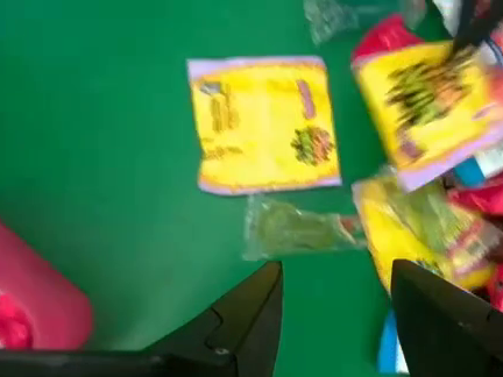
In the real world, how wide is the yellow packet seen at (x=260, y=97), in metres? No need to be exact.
Roughly 0.08 m.
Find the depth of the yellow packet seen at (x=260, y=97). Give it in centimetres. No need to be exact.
Roughly 22 cm.
